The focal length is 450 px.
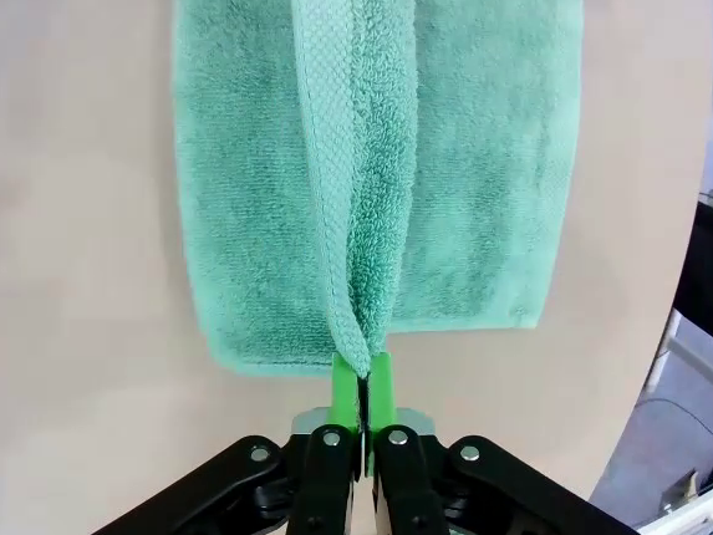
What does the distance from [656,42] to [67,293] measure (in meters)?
0.36

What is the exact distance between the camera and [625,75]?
8.29 inches

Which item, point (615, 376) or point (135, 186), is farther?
point (615, 376)

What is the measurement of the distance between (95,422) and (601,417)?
36.2 centimetres

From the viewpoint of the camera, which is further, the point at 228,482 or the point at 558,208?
the point at 558,208

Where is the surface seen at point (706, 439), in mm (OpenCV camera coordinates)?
(2119, 1035, 1989)

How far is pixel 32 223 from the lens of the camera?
18.4 cm

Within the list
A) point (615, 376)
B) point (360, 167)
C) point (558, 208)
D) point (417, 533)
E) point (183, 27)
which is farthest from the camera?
point (615, 376)

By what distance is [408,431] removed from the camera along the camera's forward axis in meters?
0.11

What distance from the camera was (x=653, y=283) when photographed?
0.880ft

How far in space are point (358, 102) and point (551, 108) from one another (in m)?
0.14

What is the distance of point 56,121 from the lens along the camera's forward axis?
170 millimetres

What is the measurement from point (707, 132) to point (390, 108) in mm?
262

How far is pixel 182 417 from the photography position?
0.24 metres

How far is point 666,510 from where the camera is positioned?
2223 millimetres

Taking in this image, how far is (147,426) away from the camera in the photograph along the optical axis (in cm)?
23.6

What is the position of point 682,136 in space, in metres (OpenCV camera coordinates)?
(0.213, -0.086, 0.232)

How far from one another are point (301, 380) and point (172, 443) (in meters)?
0.09

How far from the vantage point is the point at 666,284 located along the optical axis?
0.27 m

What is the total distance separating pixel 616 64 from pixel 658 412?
83.96 inches

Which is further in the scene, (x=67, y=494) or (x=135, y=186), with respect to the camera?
(x=67, y=494)

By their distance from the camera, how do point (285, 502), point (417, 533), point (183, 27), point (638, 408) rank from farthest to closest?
point (638, 408), point (183, 27), point (285, 502), point (417, 533)

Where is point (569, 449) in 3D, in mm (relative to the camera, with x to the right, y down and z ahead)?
(171, 146, 314)
